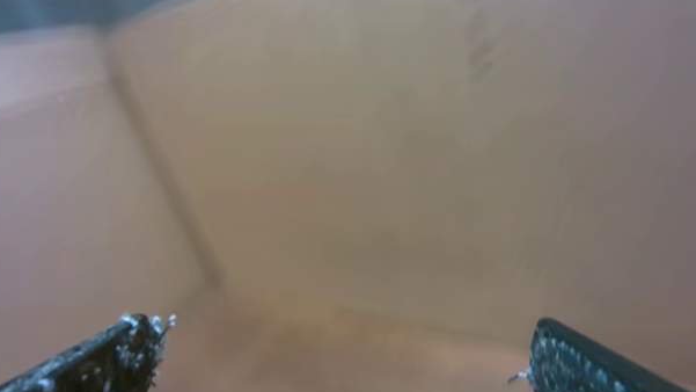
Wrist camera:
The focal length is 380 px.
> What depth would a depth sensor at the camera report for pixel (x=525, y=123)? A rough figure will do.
494 millimetres
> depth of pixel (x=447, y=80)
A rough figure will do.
519 millimetres
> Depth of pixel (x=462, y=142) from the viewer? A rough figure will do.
551 millimetres
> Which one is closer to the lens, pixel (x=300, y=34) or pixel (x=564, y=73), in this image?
Pixel (x=564, y=73)
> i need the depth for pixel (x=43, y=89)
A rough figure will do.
872 millimetres
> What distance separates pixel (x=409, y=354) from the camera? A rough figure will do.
766 millimetres
